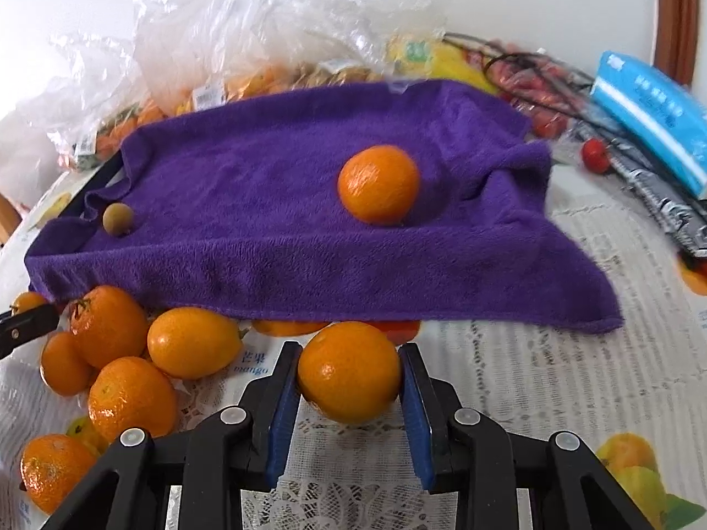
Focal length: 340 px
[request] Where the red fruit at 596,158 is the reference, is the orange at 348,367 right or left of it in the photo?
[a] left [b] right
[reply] a
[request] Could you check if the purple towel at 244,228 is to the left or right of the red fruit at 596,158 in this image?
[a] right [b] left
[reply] b
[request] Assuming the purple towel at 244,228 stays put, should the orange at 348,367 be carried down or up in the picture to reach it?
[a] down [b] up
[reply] b
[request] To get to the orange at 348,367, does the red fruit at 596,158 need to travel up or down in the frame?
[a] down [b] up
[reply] a
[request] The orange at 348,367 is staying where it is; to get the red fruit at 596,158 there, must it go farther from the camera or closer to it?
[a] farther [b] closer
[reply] b
